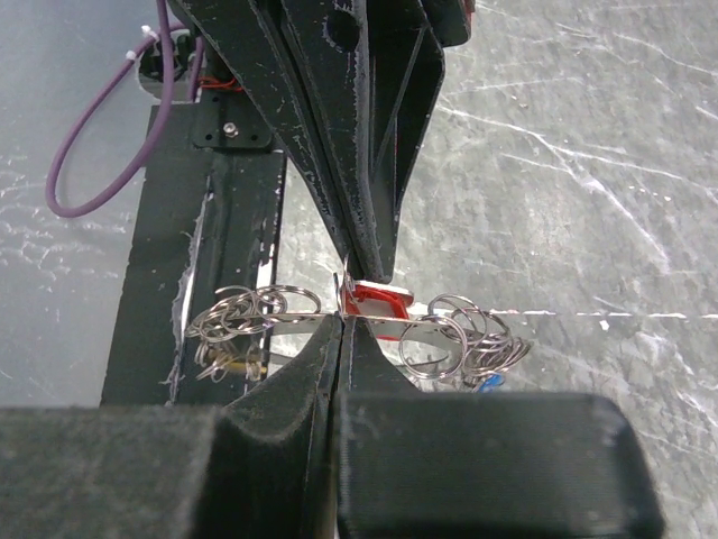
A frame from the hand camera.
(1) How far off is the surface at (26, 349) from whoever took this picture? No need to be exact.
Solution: Seen from the camera, the surface at (26, 349) lies at a depth of 15 in.
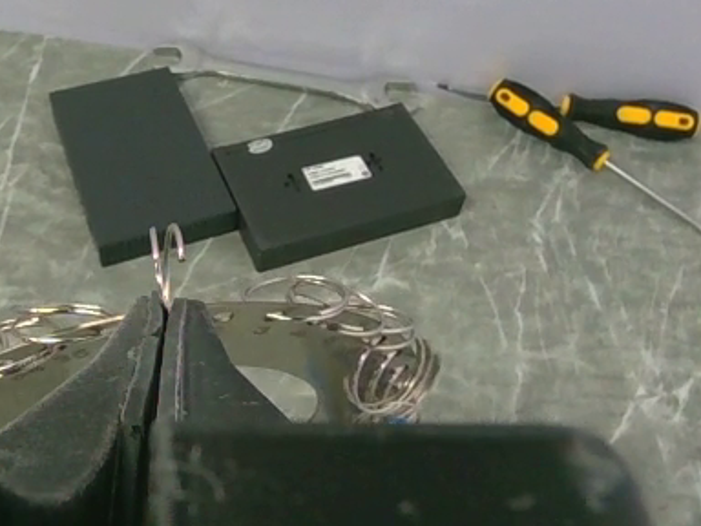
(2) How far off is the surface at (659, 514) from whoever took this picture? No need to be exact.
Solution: Seen from the camera, the surface at (659, 514) lies at a depth of 20 in.
